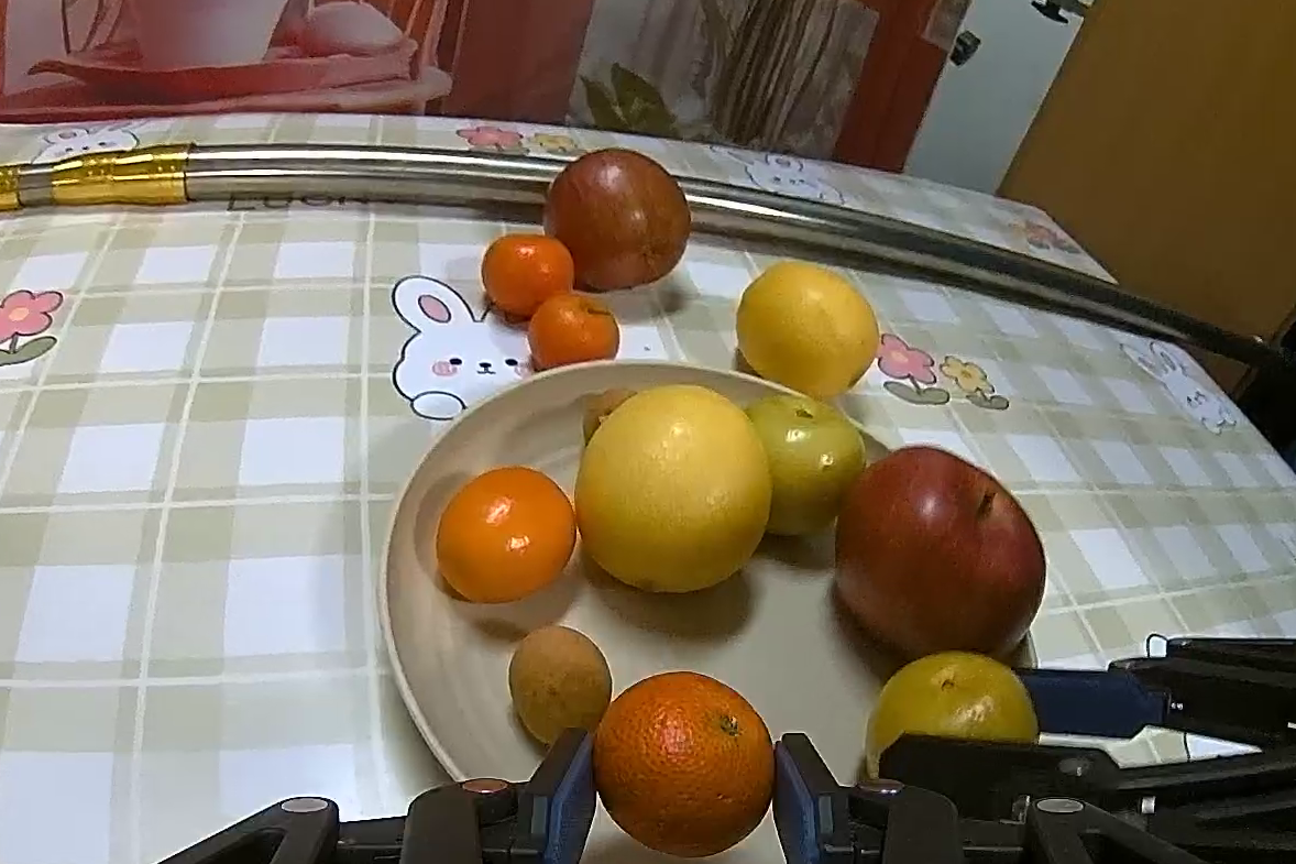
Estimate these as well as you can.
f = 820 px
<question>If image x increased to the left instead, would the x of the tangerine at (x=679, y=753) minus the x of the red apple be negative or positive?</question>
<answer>positive</answer>
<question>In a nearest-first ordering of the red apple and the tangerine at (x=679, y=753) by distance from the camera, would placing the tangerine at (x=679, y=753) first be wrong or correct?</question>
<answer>correct</answer>
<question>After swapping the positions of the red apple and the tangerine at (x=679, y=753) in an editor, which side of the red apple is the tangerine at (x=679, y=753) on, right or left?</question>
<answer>right</answer>
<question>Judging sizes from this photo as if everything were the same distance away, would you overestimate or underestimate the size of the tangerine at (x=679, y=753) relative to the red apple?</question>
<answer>overestimate</answer>
